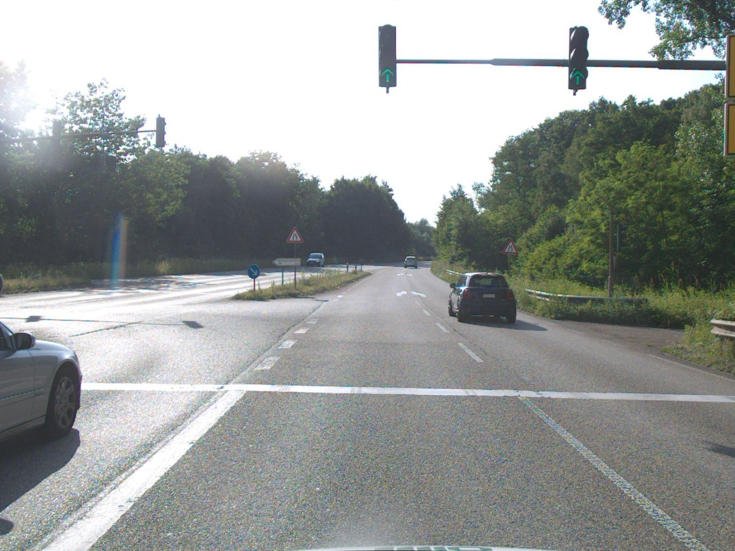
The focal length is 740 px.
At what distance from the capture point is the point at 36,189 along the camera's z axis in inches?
1948

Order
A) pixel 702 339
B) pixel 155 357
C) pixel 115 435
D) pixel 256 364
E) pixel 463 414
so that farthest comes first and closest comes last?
pixel 702 339 → pixel 155 357 → pixel 256 364 → pixel 463 414 → pixel 115 435

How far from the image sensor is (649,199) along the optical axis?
127 ft

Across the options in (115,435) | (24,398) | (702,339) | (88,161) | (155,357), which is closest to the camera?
(24,398)

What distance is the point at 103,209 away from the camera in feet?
191

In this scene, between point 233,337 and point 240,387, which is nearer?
point 240,387

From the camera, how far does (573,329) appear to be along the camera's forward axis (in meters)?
19.8

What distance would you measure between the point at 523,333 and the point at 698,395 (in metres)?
8.91

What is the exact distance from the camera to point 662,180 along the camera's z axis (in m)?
40.2

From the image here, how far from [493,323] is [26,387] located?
54.8ft

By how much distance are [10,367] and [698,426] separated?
21.0 feet

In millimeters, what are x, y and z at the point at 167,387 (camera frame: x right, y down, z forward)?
(-2522, 1349, 9478)

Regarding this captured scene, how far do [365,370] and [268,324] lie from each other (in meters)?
8.38

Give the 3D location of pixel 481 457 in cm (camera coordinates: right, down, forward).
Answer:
(94, 143, 608)

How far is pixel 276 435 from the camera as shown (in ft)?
22.4

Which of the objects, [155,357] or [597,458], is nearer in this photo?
[597,458]

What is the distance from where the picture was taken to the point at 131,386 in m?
9.49

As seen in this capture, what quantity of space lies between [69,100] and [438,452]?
55339 mm

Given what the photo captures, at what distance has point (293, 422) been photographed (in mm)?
7393

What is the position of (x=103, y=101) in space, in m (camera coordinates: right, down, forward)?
(-20.34, -12.77, 57.76)

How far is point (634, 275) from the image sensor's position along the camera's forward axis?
127 feet

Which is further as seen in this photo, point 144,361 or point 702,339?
point 702,339

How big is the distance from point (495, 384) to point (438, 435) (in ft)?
10.5
